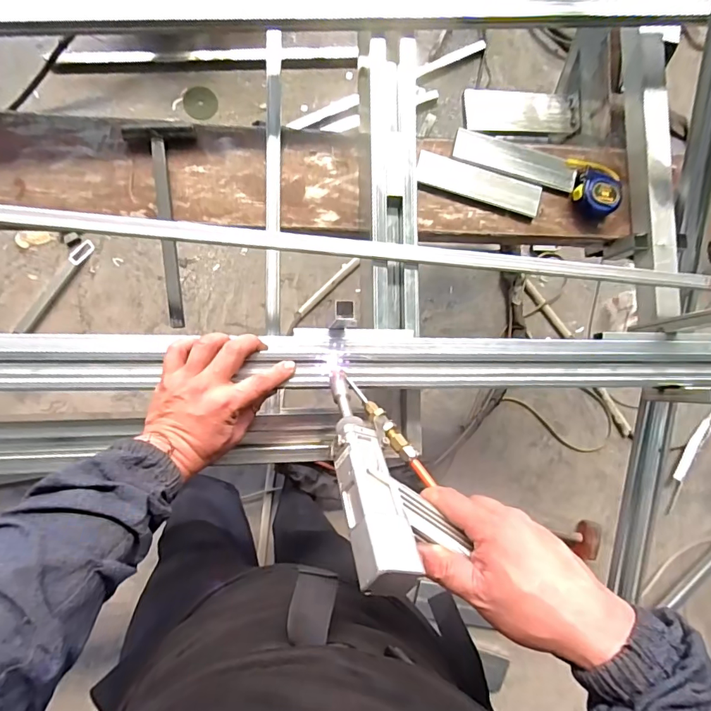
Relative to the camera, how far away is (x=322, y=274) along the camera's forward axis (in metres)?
1.341

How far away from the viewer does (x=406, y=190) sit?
0.575 meters

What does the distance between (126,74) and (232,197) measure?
3.242ft

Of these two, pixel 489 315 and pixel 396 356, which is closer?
pixel 396 356

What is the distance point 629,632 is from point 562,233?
0.570m

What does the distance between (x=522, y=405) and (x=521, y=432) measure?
85mm

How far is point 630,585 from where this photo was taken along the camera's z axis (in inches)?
48.58

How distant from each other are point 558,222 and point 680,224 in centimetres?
18.8

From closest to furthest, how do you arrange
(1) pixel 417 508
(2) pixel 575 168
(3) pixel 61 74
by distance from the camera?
(1) pixel 417 508, (2) pixel 575 168, (3) pixel 61 74

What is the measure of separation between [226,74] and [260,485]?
117.9cm

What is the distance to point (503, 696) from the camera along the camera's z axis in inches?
52.89

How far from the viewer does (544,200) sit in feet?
2.320

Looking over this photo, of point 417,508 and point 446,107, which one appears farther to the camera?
point 446,107

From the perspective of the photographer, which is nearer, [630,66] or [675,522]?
[630,66]

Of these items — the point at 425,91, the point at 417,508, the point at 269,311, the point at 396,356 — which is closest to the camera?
the point at 417,508

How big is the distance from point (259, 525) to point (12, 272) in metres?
0.943

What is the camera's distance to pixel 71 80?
3.979ft

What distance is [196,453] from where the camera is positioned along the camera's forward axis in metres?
0.441

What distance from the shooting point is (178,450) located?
17.11 inches

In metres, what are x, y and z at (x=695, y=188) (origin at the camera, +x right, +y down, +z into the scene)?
(0.515, -0.252, 0.684)

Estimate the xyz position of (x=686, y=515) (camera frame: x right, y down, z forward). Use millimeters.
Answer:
(1064, 516, 1455)

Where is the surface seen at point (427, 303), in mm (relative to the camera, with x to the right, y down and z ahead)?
(218, -155, 1360)

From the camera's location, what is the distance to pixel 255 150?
25.45 inches
